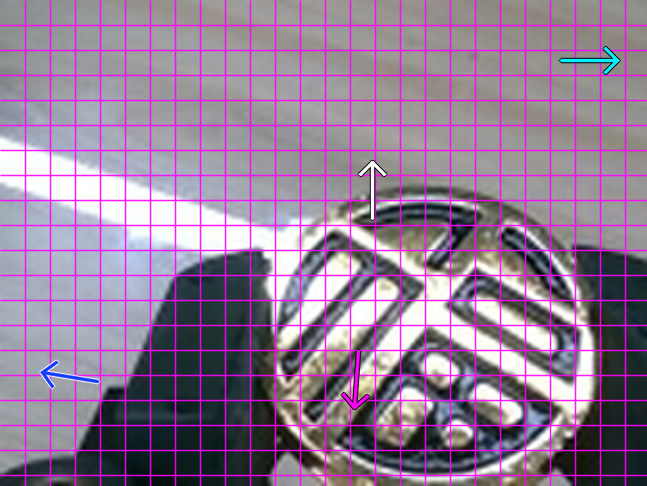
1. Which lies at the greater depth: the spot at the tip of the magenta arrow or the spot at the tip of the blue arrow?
the spot at the tip of the blue arrow
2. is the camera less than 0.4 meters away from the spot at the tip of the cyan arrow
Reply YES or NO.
YES
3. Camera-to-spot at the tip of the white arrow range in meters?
about 0.251 meters
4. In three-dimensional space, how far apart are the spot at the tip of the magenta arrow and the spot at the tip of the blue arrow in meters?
about 0.155 meters
